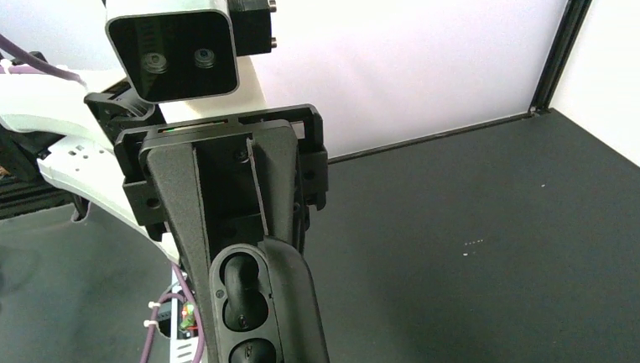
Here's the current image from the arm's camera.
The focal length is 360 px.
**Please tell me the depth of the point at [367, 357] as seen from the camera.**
44.8 cm.

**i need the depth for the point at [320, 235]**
59.7 cm.

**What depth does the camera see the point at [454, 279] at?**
51.9 cm.

